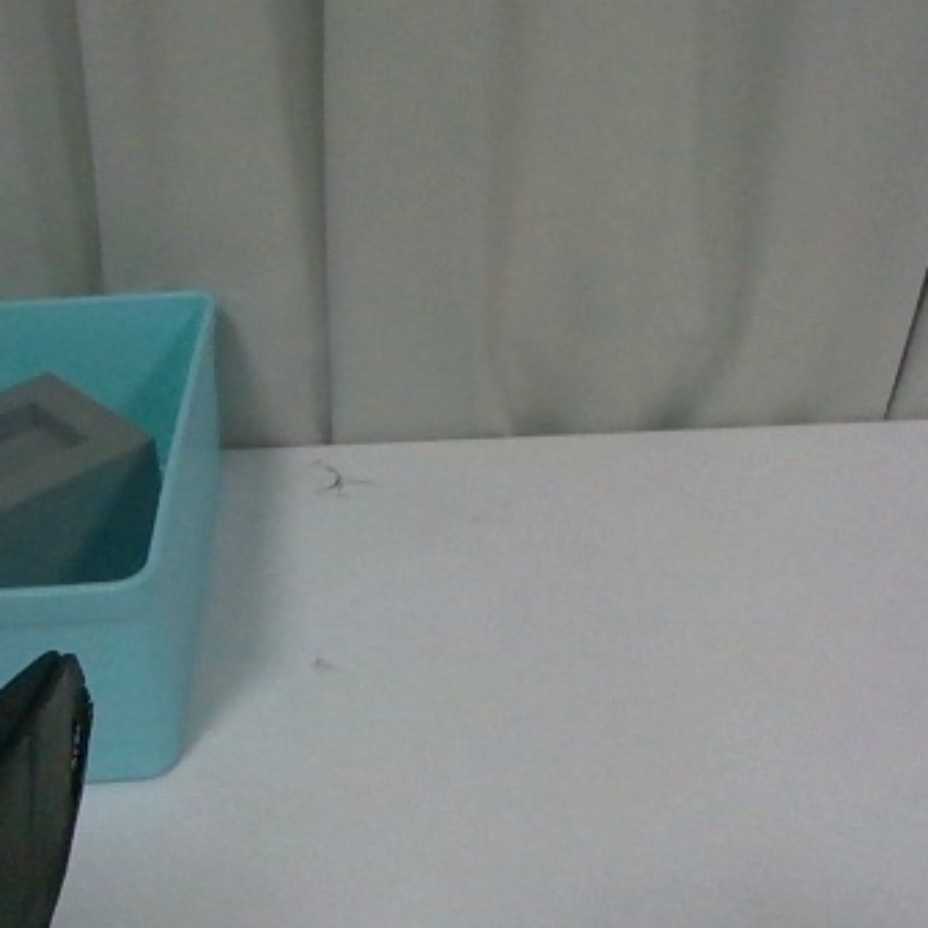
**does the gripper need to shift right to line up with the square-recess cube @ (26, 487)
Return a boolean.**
false

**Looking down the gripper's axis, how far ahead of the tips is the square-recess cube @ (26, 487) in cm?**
Around 29.4 centimetres to go.

